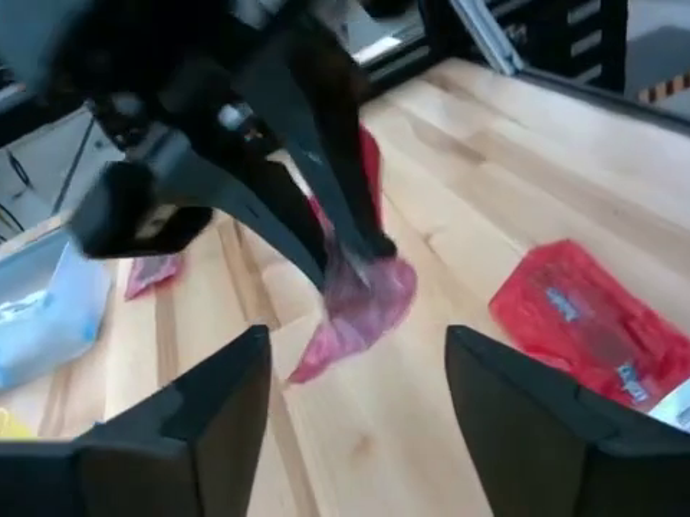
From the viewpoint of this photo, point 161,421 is 6 centimeters away.
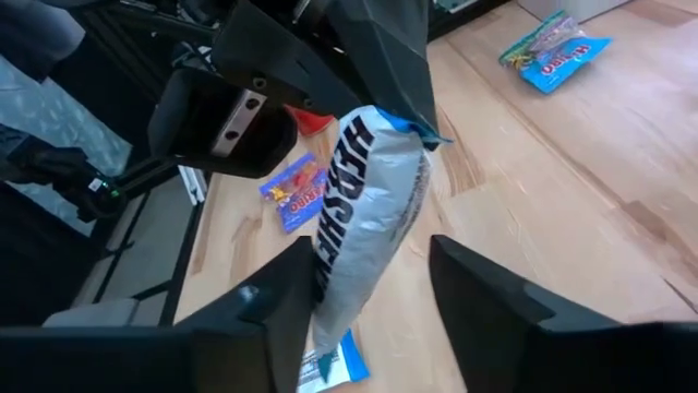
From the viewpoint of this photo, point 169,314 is 35 centimeters away.
